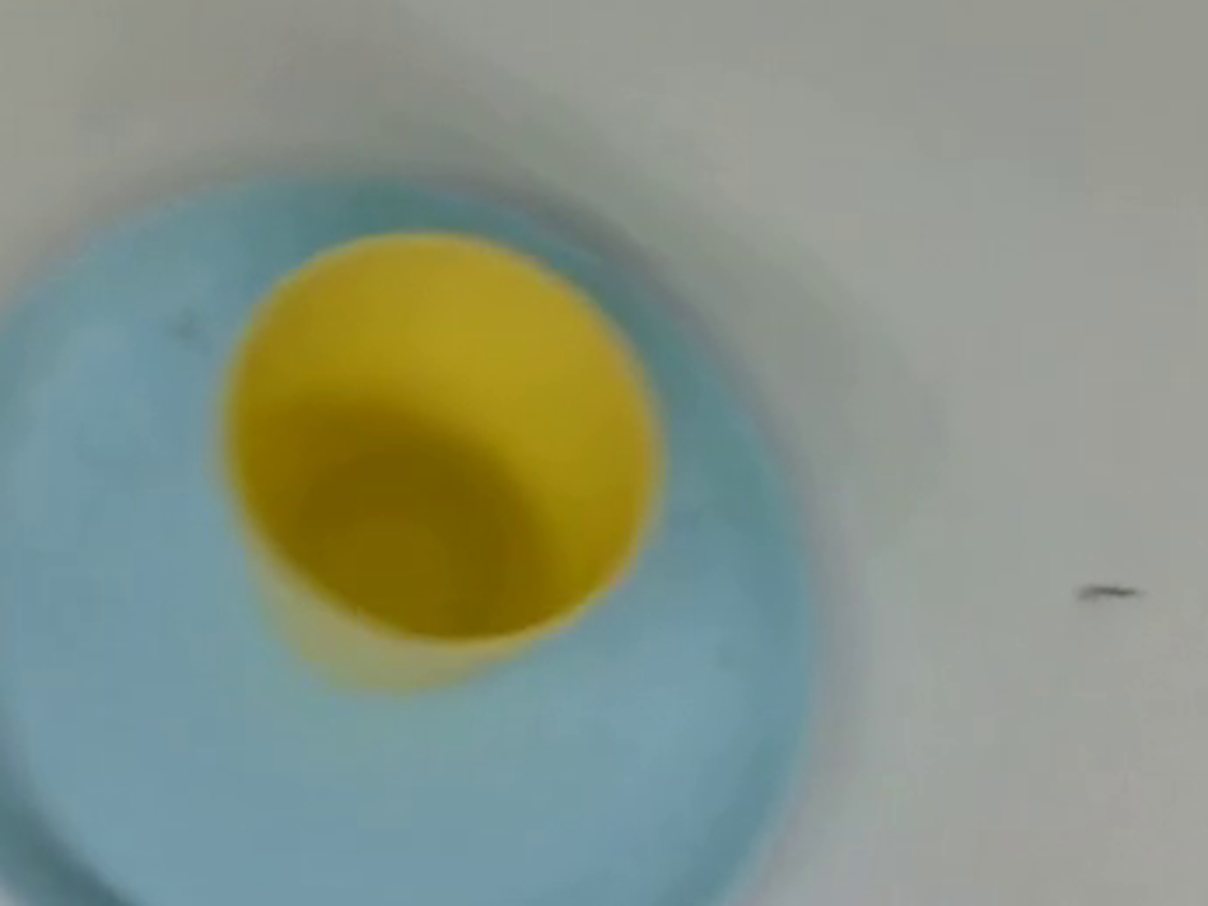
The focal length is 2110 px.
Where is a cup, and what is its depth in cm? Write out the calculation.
Pixel: (442, 435)
Edge pixels: (242, 525), (639, 366)
Span in pixels = sqrt((639 - 242)^2 + (525 - 366)^2) = 428 px
Real span ≈ 8.7 cm
Depth = focal length * real span / span in pixels = 2110 * 8.7 / 428 = 42.9 cm
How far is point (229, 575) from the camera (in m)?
0.443
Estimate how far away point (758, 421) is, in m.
0.467
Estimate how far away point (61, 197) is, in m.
0.457
